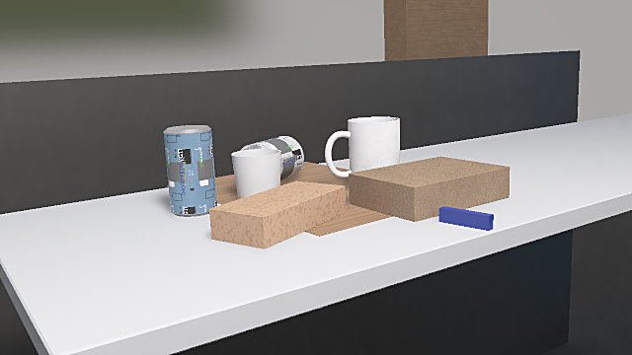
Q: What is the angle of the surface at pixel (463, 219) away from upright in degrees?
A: About 0 degrees
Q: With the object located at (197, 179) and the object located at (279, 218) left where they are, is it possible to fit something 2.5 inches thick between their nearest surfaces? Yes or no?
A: Yes
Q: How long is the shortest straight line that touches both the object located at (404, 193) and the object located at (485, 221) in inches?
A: About 0.6 inches
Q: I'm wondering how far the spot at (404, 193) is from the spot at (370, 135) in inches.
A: About 6.7 inches
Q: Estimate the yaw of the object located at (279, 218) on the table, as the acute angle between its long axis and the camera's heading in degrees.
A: About 35 degrees
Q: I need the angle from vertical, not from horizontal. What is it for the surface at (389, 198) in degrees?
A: About 0 degrees
